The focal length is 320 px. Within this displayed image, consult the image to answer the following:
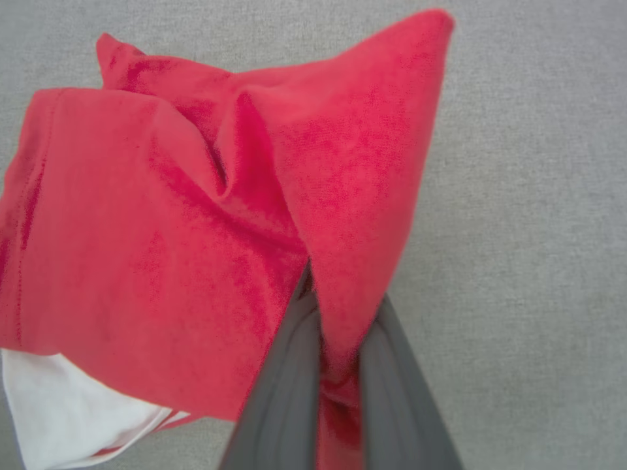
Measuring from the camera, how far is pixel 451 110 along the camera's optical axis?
0.591ft

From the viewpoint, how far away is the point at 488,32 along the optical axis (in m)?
0.19

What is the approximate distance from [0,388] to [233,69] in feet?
0.75

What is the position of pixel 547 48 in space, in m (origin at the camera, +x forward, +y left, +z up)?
(0.184, -0.147, 0.118)

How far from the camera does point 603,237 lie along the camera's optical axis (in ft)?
0.53

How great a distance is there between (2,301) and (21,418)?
0.196 ft

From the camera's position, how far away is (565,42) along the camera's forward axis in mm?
185

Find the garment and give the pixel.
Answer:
[147,216]

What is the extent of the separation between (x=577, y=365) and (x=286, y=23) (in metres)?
0.26

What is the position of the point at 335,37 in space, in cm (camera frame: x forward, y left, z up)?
(19.7, -1.4, 12.4)

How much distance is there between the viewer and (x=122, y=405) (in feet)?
0.52

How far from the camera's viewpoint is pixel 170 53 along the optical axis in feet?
0.67

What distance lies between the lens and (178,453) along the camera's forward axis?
0.557ft

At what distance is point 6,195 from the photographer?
0.17 meters

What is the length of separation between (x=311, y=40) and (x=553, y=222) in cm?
17.9
